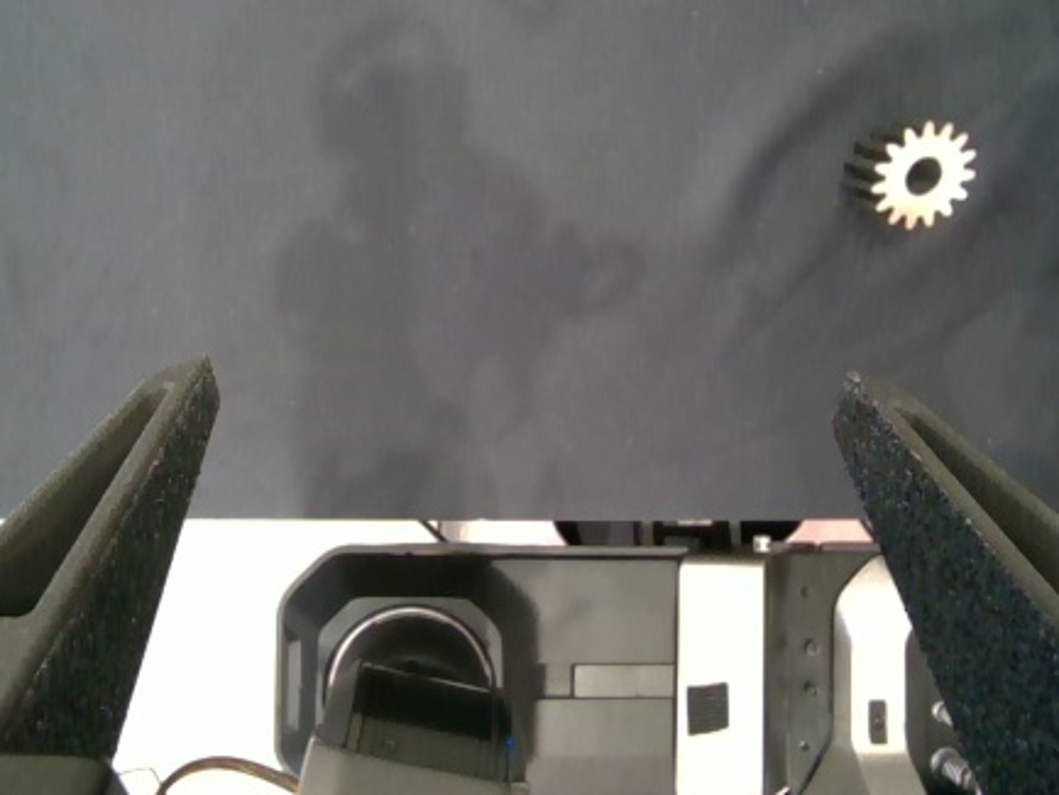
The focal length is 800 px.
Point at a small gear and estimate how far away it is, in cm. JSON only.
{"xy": [908, 170], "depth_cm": 32.0}
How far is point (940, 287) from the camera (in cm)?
36.2
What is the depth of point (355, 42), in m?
0.311
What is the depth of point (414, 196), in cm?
33.6
